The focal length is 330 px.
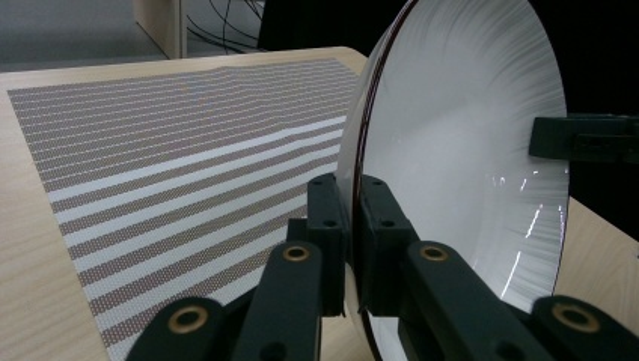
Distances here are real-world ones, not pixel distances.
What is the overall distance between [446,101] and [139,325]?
22.1 cm

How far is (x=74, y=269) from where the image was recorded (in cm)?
21.3

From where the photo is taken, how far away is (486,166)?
19.0 centimetres

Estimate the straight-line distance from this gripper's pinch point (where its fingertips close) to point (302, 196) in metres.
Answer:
0.204

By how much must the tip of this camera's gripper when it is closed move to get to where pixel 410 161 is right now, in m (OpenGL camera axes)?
(0.036, 0.017, -0.049)

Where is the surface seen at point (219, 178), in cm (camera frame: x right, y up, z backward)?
(-9.3, 0.2, -30.4)

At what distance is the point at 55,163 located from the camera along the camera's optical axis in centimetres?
26.8

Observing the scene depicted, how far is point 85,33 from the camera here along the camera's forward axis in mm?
1659

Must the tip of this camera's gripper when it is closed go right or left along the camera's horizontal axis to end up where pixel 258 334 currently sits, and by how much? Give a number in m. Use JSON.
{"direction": "left", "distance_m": 0.019}

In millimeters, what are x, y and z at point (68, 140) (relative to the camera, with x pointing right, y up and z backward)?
(-224, 36, -289)

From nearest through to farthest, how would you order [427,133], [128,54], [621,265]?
[427,133] → [621,265] → [128,54]

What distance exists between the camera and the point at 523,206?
0.201 m

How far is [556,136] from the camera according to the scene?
0.615 feet

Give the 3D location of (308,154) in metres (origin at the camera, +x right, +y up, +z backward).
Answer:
(-0.013, 0.030, -0.366)

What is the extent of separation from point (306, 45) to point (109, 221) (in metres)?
1.463

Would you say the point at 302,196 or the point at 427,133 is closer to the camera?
the point at 427,133

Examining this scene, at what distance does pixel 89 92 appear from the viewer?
0.343 metres

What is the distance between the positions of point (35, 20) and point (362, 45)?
1638 millimetres

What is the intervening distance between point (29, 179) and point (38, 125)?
0.231ft

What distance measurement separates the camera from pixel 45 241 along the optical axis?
0.221 meters

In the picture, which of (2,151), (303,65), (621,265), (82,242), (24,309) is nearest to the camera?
(24,309)

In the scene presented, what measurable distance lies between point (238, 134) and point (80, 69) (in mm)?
197

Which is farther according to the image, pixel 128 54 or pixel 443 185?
pixel 128 54

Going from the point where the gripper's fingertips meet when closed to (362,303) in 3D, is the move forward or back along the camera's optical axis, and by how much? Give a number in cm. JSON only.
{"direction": "back", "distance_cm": 2.8}

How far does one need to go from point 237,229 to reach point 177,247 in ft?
0.156

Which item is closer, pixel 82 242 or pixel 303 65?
pixel 82 242

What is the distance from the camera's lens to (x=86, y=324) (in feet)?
0.633
